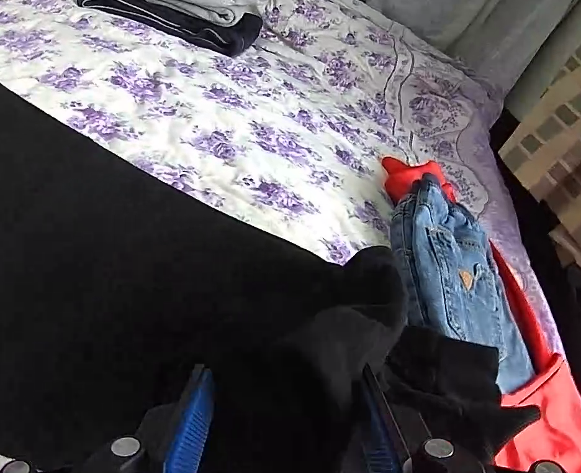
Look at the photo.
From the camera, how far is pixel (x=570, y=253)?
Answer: 21.8 inches.
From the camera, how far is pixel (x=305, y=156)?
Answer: 15.3 inches.
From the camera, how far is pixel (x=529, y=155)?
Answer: 21.0 inches.
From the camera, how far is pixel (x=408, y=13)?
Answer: 28.7 inches.
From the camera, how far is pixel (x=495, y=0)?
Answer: 26.5 inches.
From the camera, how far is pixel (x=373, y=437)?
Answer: 3.7 inches.
